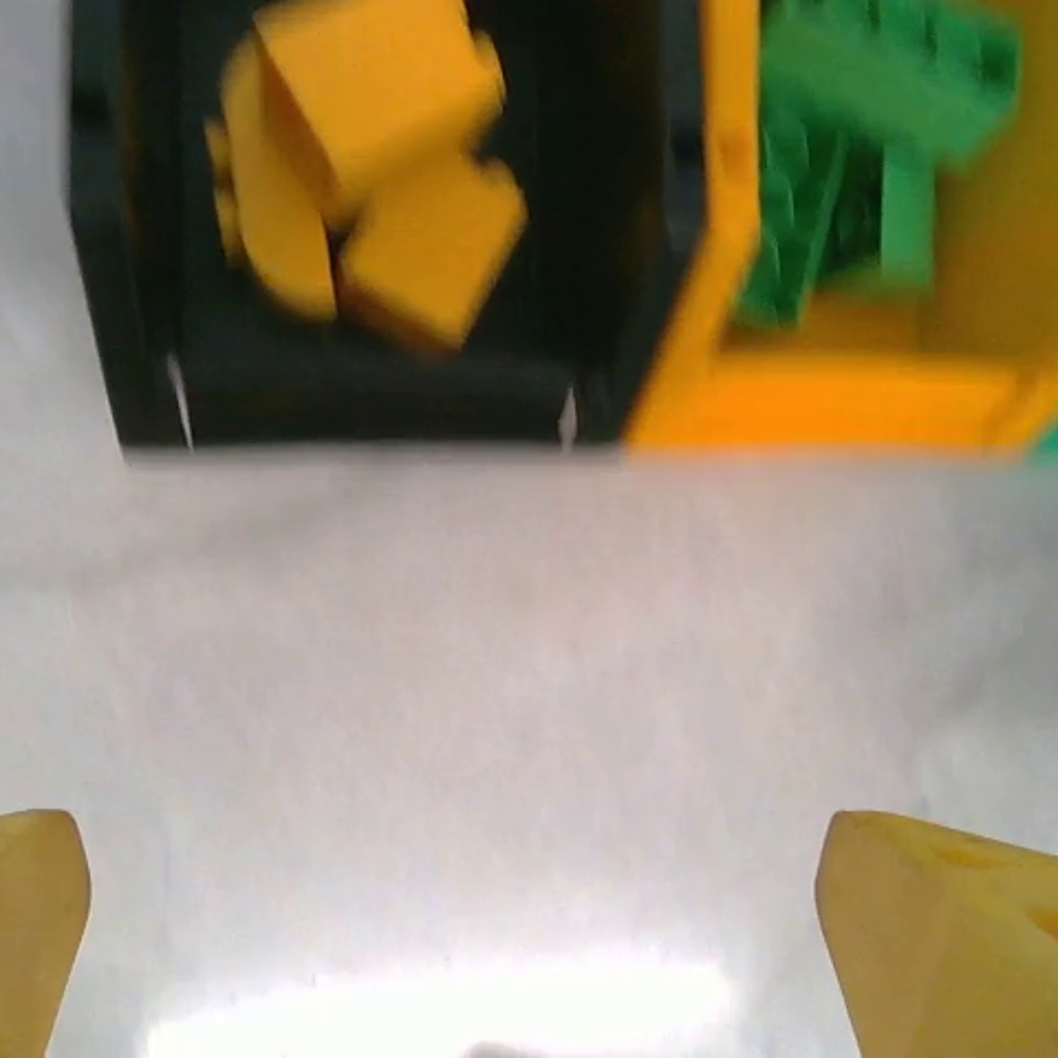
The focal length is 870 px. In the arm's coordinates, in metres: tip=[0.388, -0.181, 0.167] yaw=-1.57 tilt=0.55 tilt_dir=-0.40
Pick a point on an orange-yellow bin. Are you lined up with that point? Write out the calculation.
Orange-yellow bin: pixel (1048, 285)
Spot straight below the gripper: (325, 687)
Gap right in the picture ≈ 0.183 m
Gap up in the picture ≈ 0.105 m
Picture right, in the arm's axes = (cos(yaw), sin(yaw)) = (cos(-1.57), sin(-1.57)) = (0.001, -1.000)
Picture up, in the arm's axes = (-sin(yaw), cos(yaw)) = (1.000, 0.001)
Move = gap right × picture right + gap up × picture up = 0.183 × (0.001, -1.000) + 0.105 × (1.000, 0.001) = (0.105, -0.183) m
Goal = tip + move = (0.388, -0.181) + (0.105, -0.183) = (0.493, -0.364) m
Length of the move = √(0.105² + (-0.183)²) = 0.211 m
Lined up (within 0.02 m)? 0.211 ≥ 0.02, so no
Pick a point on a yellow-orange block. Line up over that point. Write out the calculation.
Yellow-orange block: pixel (437, 236)
Spot straight below the gripper: (325, 687)
Gap right in the picture ≈ 0.023 m
Gap up in the picture ≈ 0.111 m
Picture right, in the arm's axes = (cos(yaw), sin(yaw)) = (cos(-1.57), sin(-1.57)) = (0.001, -1.000)
Picture up, in the arm's axes = (-sin(yaw), cos(yaw)) = (1.000, 0.001)
Move = gap right × picture right + gap up × picture up = 0.023 × (0.001, -1.000) + 0.111 × (1.000, 0.001) = (0.111, -0.023) m
Goal = tip + move = (0.388, -0.181) + (0.111, -0.023) = (0.499, -0.204) m
Length of the move = √(0.111² + (-0.023)²) = 0.113 m
Lined up before moving (within 0.02 m)? 0.113 ≥ 0.02, so no
